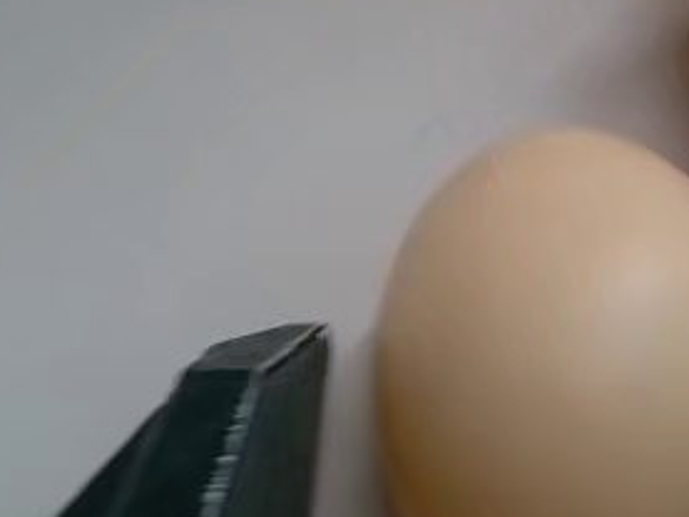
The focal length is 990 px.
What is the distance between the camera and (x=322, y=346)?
100mm

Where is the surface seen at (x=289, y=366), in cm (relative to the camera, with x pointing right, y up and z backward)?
(-0.5, -0.9, -8.7)

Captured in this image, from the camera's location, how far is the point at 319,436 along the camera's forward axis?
99 millimetres

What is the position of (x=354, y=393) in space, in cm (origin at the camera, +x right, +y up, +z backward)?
(0.1, -1.4, -10.3)

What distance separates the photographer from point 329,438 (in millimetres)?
101

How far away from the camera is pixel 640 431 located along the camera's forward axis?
0.076m

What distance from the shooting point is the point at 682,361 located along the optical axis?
0.254 ft

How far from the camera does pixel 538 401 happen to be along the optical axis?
3.04 inches

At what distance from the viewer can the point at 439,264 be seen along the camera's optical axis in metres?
0.087

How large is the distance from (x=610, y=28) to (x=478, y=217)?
0.198ft

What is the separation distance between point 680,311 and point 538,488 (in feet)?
0.062

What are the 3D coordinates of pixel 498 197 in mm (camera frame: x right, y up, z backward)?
(14, 5, -88)

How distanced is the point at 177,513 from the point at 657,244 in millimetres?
45

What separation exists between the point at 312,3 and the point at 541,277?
63mm

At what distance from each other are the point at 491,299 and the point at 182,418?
0.027m

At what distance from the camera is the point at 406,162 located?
121mm

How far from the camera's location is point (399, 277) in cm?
9.4
